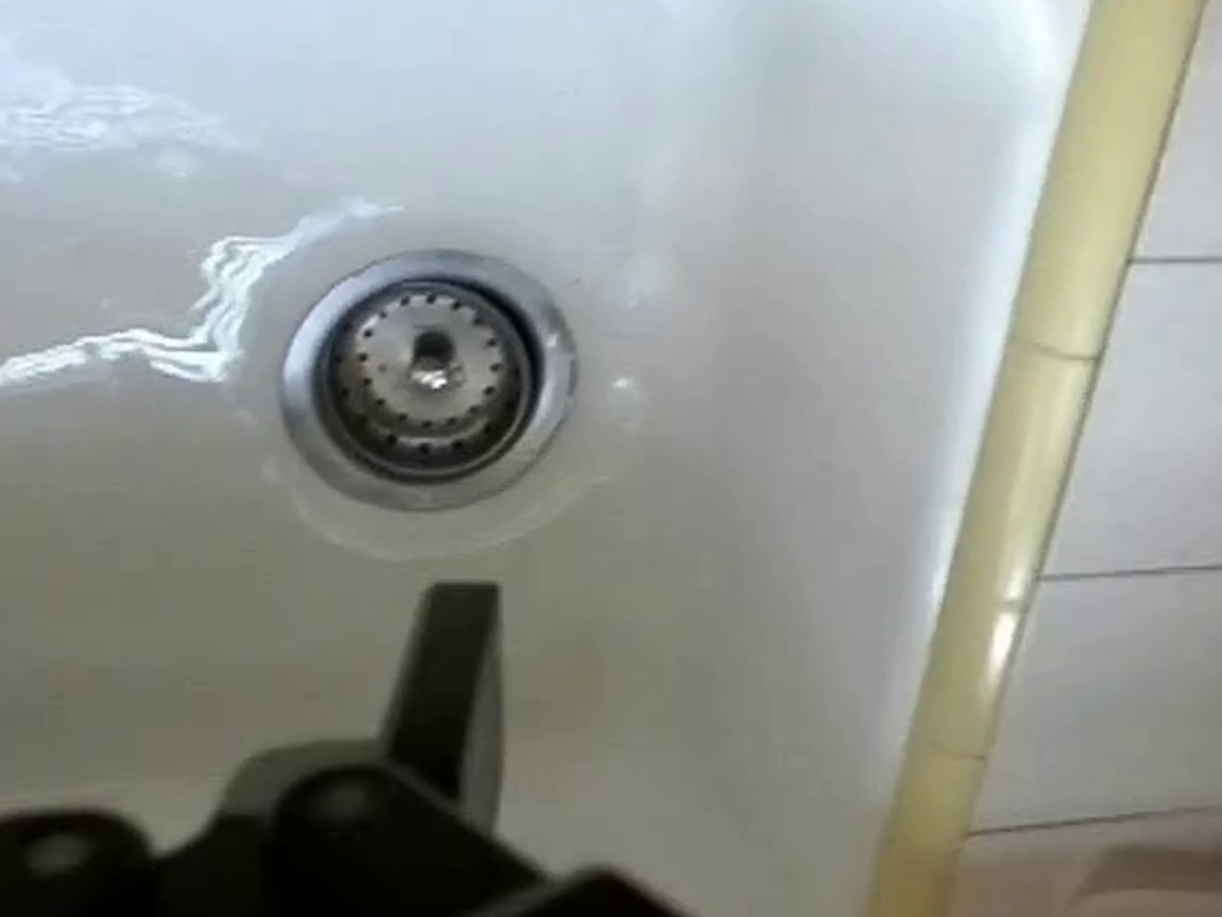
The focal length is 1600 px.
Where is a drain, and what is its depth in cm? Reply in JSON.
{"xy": [428, 352], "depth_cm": 60.7}
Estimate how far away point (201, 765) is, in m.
0.67
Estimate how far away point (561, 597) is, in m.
0.68
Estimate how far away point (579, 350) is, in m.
0.62
